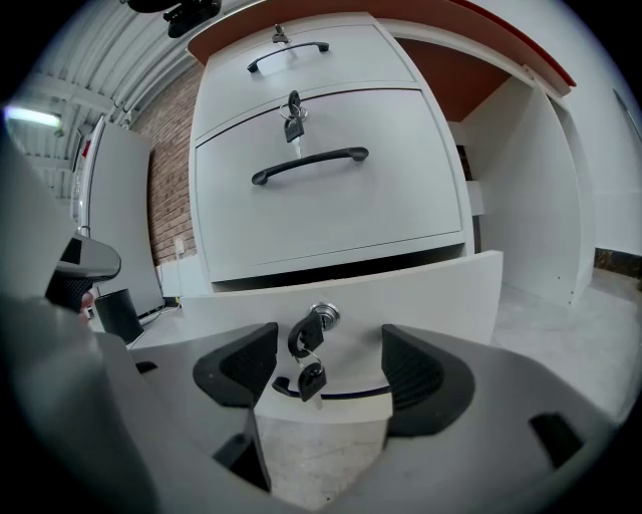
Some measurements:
What's the range from the camera to the spot at x=315, y=171, in cm? Return JSON.
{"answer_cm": 14}
From where this photo was taken, how far away is the spot at x=328, y=184, in cm? Return JSON.
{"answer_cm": 14}
Is the spot at x=394, y=179 less than 6 cm out from the lens? Return JSON.
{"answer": false}
Tell me the distance between the spot at x=394, y=179 and the spot at x=315, y=171. Report lengths in cm. Return JSON.
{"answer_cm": 8}
Given 4.6 cm, is the spot at x=444, y=301 nearer the camera than that? Return JSON.
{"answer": false}
Find the depth of the spot at x=238, y=152. Report lengths in cm. Return JSON.
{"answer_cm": 14}
Which is nearer to us in this shot, the spot at x=443, y=318 or the spot at x=201, y=158? Return JSON.
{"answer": "spot at x=443, y=318"}
